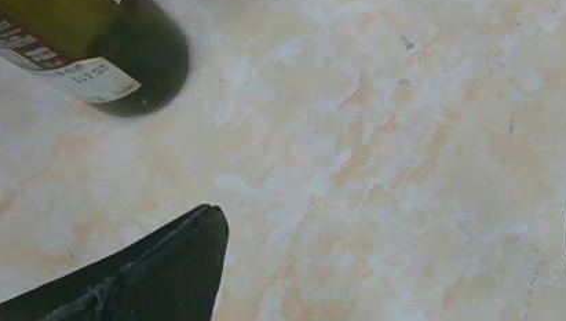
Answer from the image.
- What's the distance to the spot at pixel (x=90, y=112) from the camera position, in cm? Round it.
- 41 centimetres
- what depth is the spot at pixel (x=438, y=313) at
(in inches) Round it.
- 12 inches
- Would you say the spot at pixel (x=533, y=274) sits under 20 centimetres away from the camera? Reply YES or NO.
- NO
